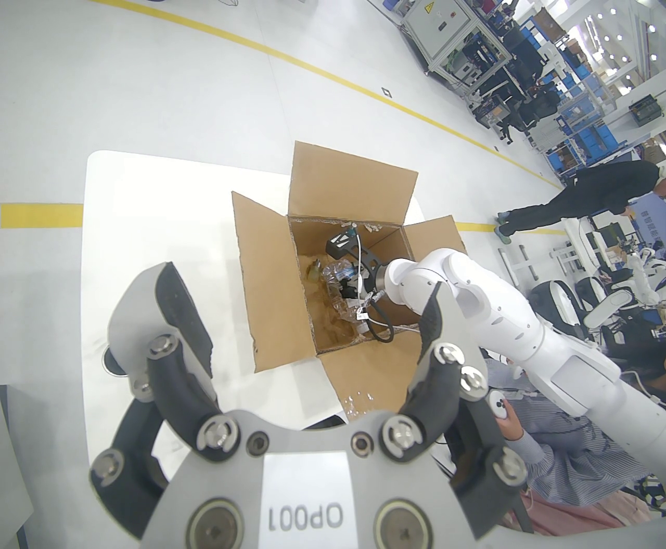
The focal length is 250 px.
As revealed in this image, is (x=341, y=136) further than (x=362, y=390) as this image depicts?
Yes

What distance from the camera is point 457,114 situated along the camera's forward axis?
3.830 metres

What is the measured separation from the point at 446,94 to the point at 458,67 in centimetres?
51.2

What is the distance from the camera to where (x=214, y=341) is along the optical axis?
44.6 centimetres

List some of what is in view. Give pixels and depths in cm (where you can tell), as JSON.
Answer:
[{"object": "clear plastic water bottle", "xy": [338, 276]}, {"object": "open cardboard box", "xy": [270, 260], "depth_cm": 34.0}]

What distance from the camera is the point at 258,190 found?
24.03 inches

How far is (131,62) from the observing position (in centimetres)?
121.7

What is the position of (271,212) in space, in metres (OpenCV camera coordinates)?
(-0.069, -0.091, 0.382)

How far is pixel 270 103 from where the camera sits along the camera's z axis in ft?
5.454

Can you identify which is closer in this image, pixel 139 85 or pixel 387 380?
pixel 387 380

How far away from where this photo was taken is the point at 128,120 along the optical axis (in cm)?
111.9

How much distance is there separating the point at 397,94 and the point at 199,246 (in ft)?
10.939

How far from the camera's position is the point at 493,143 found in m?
4.396

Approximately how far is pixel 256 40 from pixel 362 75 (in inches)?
48.58

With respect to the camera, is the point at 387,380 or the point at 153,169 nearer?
the point at 387,380

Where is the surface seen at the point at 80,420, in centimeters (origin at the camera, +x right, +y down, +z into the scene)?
(-73.4, 46.4, 71.2)

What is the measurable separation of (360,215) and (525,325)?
327mm

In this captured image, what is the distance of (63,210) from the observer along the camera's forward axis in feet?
2.839
